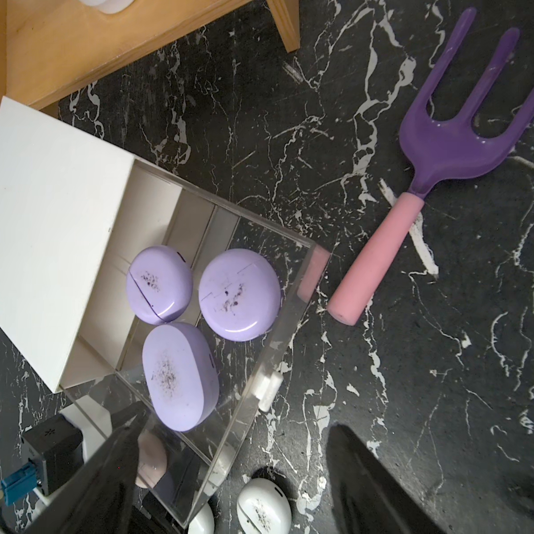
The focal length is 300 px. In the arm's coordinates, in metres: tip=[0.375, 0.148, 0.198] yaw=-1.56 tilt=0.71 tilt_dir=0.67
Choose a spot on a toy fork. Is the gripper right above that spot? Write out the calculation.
Toy fork: at (456, 139)
Going straight down, the gripper lands at: (333, 351)
Error right in the picture ≈ 0.090 m
Error up in the picture ≈ 0.149 m
Picture right, in the arm's axes = (cos(yaw), sin(yaw)) = (cos(-1.56), sin(-1.56)) = (0.011, -1.000)
Picture up, in the arm's axes = (-sin(yaw), cos(yaw)) = (1.000, 0.011)
Move = error right × picture right + error up × picture up = 0.090 × (0.011, -1.000) + 0.149 × (1.000, 0.011) = (0.150, -0.088) m
Goal = tip + move = (0.375, 0.148) + (0.150, -0.088) = (0.525, 0.060) m
Length of the move = √(0.150² + (-0.088)²) = 0.174 m
Lined up (within 0.02 m)? 0.174 ≥ 0.02, so no
